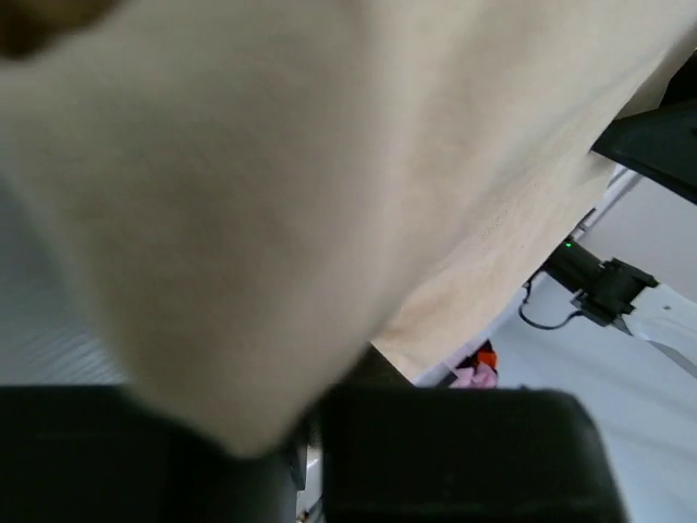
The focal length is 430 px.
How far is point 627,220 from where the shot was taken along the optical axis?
878mm

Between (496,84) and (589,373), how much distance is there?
1.601 metres

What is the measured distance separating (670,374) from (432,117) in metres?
1.496

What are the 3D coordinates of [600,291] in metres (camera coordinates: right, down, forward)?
(0.361, 0.036, 0.588)

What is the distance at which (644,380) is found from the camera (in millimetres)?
1281

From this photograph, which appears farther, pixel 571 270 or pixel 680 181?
pixel 571 270

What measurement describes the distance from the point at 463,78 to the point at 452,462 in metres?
0.092

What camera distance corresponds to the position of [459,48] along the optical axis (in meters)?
0.093

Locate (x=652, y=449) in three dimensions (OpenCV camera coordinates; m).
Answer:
(0.978, 0.575, 1.322)

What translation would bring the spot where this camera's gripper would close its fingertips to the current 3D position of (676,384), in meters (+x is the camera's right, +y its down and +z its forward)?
(0.971, 0.323, 1.063)

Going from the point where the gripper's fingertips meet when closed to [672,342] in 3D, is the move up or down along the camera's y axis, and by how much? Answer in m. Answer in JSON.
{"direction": "down", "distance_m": 0.077}

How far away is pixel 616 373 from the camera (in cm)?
134.4

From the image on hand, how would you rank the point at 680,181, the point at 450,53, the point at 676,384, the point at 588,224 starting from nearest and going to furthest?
the point at 450,53, the point at 680,181, the point at 588,224, the point at 676,384

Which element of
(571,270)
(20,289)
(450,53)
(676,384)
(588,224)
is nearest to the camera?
(20,289)

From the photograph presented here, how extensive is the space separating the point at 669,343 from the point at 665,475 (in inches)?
44.97

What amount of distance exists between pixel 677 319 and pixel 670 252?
1.477ft

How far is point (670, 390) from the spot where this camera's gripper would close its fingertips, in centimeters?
149.1

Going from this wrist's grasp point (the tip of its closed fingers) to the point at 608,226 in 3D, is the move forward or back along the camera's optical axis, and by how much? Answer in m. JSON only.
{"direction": "forward", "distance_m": 0.751}

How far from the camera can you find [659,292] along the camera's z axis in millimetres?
541

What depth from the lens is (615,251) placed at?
913mm

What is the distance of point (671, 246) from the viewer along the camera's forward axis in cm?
85.8

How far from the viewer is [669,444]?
4.205 ft

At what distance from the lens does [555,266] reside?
637 mm

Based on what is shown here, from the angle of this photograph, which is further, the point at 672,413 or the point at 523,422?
the point at 672,413

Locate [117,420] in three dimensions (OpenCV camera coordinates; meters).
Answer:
(-0.017, 0.012, 0.032)

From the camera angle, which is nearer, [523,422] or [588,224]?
[523,422]

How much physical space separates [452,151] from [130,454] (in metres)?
0.098
